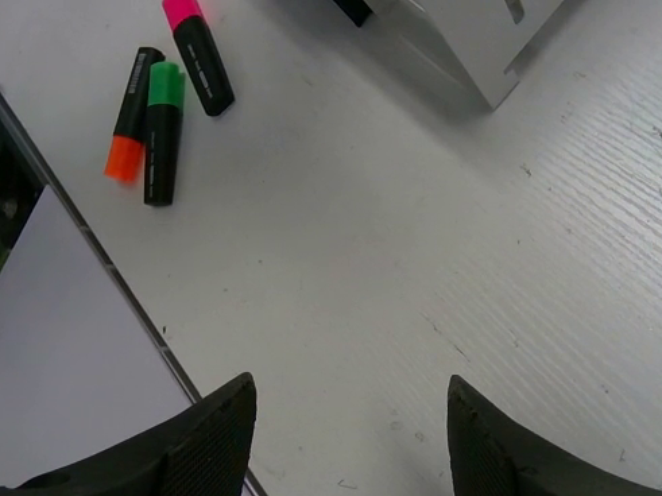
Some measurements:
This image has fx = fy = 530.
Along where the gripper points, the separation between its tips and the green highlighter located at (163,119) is 283 mm.
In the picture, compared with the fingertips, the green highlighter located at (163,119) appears higher.
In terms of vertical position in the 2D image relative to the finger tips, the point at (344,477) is further down.
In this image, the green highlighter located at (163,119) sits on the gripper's left.
